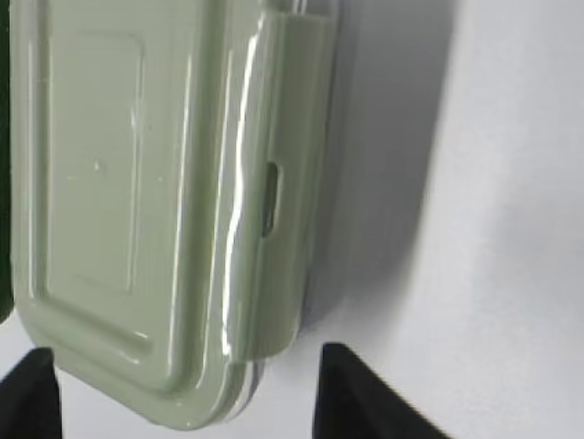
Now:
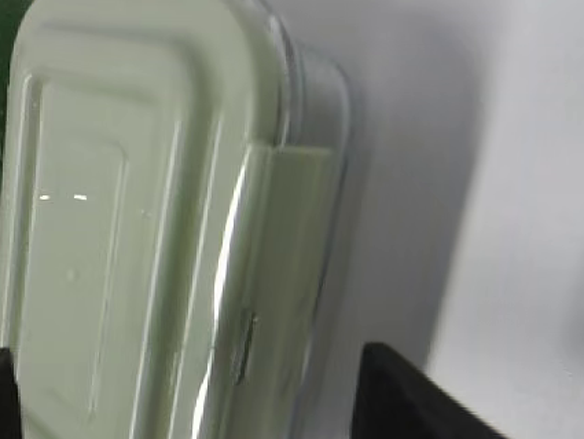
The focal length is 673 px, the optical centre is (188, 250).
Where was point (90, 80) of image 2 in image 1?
out of view
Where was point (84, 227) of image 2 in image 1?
[107, 119]
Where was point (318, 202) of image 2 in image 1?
[321, 67]
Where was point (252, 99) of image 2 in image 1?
out of view
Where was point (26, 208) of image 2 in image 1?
[43, 114]
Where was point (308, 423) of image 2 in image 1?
[315, 286]
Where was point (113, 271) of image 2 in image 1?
[141, 152]
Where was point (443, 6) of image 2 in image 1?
out of view
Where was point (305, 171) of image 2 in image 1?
[310, 36]
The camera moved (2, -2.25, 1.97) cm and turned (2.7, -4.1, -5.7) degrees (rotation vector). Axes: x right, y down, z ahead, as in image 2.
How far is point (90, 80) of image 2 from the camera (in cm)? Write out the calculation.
Same point in image 1: out of view, so can't triangulate
Depth ≈ 16.0 cm
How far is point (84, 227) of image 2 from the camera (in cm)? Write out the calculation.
Same point in image 1: (107, 119)
Lens distortion: small
With the camera's turn undone = (107, 119) rotated by (-2.7, 4.1, 5.7) degrees = (168, 147)
Parallax in x = 168 - 84 = 84 px
Pixels from centre = 168 - 188 = -20 px
Depth = (focal length · move right - pixels from centre · move ahead) / parallax = (673 · 2 - (-20) · 1.97) / 84 = (1346 - (-39.4)) / 84 = 1385.4 / 84 = 16.5 cm
